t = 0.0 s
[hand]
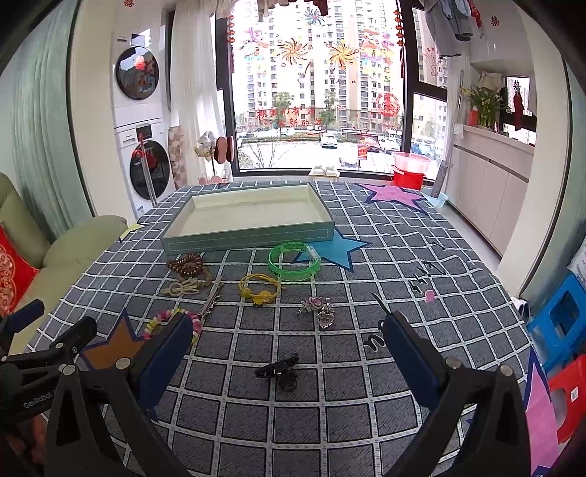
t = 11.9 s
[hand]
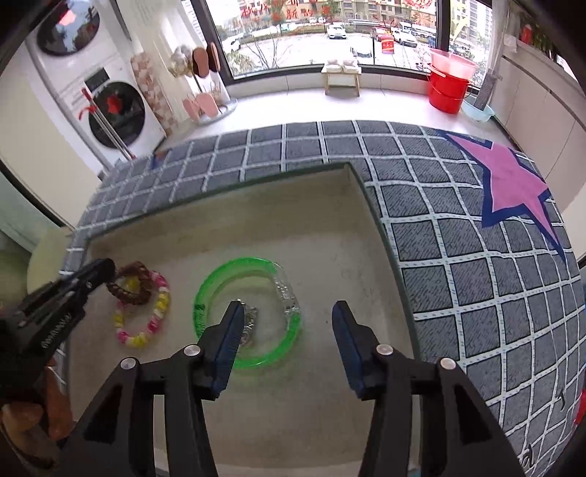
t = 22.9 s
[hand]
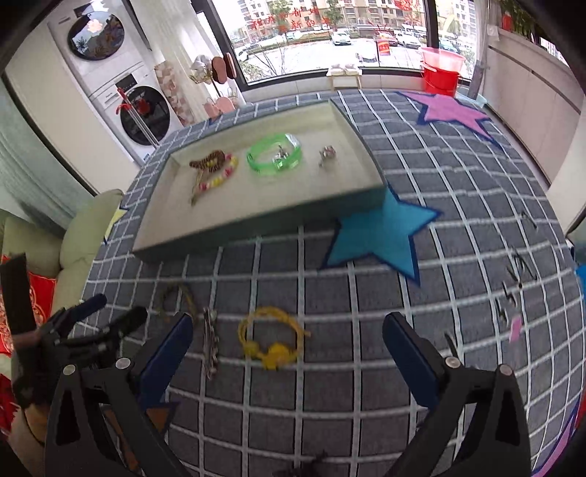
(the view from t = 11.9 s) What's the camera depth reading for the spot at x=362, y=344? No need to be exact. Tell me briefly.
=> Close to 8 cm.
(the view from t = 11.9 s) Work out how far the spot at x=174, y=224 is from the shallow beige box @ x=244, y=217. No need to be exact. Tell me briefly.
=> About 7 cm.
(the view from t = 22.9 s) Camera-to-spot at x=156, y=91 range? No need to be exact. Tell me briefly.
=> 119 cm or so.
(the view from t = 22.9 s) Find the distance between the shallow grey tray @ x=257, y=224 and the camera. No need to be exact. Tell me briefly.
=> 21 cm, roughly.
